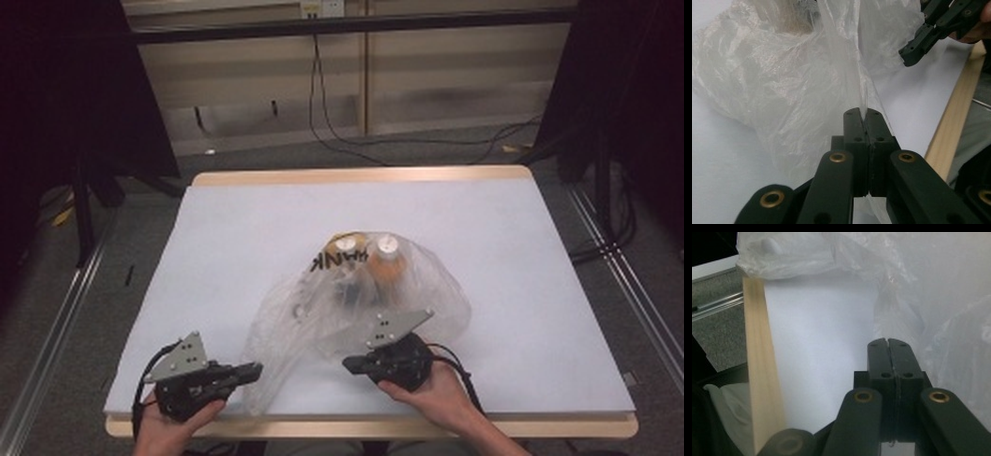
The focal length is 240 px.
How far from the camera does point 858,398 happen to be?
0.069 metres

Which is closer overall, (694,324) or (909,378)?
(909,378)

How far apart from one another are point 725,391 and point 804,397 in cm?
19.2

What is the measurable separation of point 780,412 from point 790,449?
0.328ft

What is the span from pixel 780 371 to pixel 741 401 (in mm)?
151

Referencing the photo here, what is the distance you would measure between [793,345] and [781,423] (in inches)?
2.17

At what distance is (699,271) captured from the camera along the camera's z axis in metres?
1.399

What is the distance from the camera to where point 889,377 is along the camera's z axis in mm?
80

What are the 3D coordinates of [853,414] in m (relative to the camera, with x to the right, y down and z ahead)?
(0.003, 0.018, 0.061)

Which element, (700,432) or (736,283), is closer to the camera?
(700,432)

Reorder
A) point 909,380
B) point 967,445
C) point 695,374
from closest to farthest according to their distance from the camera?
point 967,445, point 909,380, point 695,374

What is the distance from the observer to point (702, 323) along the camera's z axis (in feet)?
4.122

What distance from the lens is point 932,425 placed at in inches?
2.32

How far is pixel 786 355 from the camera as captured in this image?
0.562 feet

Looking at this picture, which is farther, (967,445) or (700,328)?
(700,328)

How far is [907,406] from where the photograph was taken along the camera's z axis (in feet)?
0.251

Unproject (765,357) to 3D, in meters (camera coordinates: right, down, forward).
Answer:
(-0.054, 0.010, 0.176)

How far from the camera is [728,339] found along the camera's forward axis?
3.854 ft

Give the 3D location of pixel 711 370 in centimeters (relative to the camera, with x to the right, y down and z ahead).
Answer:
(-23.4, 4.8, 45.1)

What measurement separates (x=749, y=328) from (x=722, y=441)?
12.9 centimetres

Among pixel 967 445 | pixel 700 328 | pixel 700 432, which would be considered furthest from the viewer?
pixel 700 328

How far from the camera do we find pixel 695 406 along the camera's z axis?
0.266m
